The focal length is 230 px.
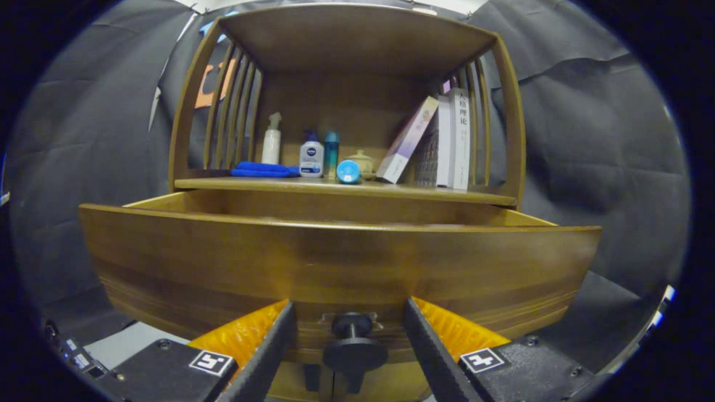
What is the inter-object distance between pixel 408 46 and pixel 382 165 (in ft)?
1.157

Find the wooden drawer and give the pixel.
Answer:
(335, 266)

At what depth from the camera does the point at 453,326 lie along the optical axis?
0.315 ft

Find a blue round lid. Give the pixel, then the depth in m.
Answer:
(348, 172), 0.306 m

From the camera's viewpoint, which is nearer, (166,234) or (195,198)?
(166,234)

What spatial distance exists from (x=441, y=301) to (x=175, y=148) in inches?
15.21

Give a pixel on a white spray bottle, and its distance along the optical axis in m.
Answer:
[271,139], 0.560 m

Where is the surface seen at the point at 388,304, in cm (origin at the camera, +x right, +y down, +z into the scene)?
(2.1, 7.8, 13.8)

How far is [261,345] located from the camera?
79 mm

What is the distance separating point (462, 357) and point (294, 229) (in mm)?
111

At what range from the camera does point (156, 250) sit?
11.9 centimetres

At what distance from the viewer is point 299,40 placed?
0.393m

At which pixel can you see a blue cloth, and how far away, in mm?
(263, 169), 480 mm

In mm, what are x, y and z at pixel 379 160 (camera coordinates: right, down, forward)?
(62, -129, 636)

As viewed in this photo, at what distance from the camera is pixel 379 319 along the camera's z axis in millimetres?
139

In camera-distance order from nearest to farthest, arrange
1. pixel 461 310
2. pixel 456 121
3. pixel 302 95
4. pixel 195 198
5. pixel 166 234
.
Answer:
pixel 166 234, pixel 461 310, pixel 195 198, pixel 456 121, pixel 302 95

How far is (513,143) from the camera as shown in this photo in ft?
0.995

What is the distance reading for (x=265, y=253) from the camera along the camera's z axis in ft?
0.415

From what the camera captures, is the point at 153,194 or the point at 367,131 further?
the point at 153,194

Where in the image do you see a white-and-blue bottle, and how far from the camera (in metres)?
(311, 155), 0.580 metres

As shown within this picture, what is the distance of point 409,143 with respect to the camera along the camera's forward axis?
461 millimetres
